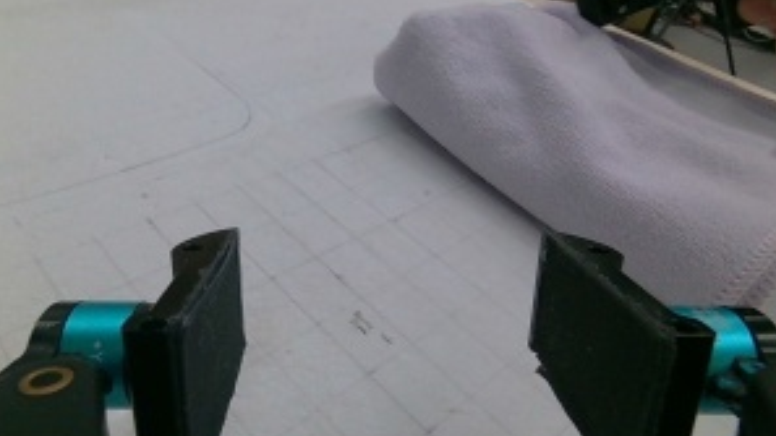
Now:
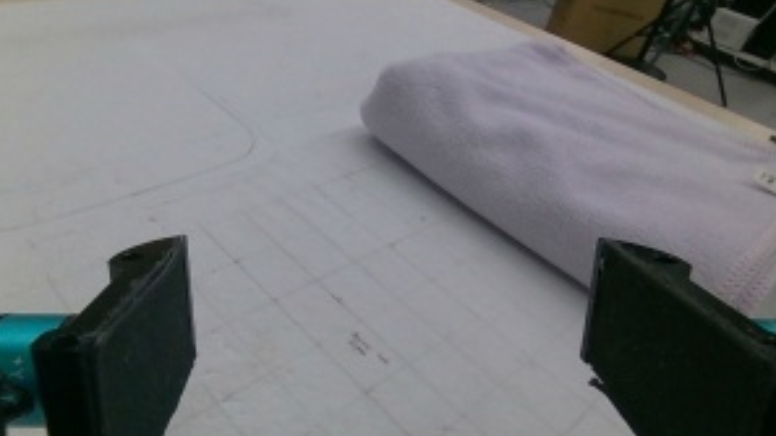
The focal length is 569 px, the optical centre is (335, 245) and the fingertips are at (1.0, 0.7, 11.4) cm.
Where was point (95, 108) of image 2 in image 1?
[85, 81]
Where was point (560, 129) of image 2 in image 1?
[581, 91]
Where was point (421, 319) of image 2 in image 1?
[426, 297]
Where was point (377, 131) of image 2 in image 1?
[390, 92]
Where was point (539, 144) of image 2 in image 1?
[560, 107]
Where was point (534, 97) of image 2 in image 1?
[556, 56]
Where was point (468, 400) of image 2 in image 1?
[476, 381]
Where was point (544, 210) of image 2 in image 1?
[560, 179]
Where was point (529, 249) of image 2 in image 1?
[541, 221]
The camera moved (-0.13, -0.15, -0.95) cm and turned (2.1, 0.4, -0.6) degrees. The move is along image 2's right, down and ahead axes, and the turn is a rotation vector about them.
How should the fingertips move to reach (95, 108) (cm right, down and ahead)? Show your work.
Same point in image 1: (85, 81)
Lens distortion: small
Corrected for the turn = (85, 81) rotated by (-2.1, -0.4, 0.6) degrees = (84, 100)
Parallax in x = 84 - 95 = -11 px
Pixels from centre = 84 - 335 = -251 px
Depth = (focal length * move right - pixels from centre * move ahead) / parallax = (569 * (-0.13) - (-251) * (-0.95)) / (-11) = (-73.97 - 238.45) / (-11) = -312.42 / (-11) = 28.4 cm
Right of the camera = (x - centre x) * depth / focal length = (95 - 335) * 28.4 / 569 = -12.0 cm
Down from the camera = (y - centre y) * depth / focal length = (108 - 245) * 28.4 / 569 = -6.8 cm
From the fingertips = (right, down, depth) - fingertips = (-12.0, -6.8, 28.4) - (1.0, 0.7, 11.4) = (-13.0, -7.5, 17.0) cm
Between the fingers? no
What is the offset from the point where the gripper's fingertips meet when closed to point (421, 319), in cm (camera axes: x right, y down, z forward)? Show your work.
Same point in image 1: (426, 297)
Lens distortion: small
Corrected for the turn = (426, 297) rotated by (-2.1, -0.4, 0.6) degrees = (422, 319)
Parallax in x = 422 - 421 = 1 px, too small to triangulate
Depth by eye ≈ 20.6 cm
Right of the camera = (x - centre x) * depth / focal length = (421 - 335) * 20.6 / 569 = 3.1 cm
Down from the camera = (y - centre y) * depth / focal length = (319 - 245) * 20.6 / 569 = 2.7 cm
From the fingertips = (right, down, depth) - fingertips = (3.1, 2.7, 20.6) - (1.0, 0.7, 11.4) = (2.1, 2.0, 9.2) cm
Between the fingers? no
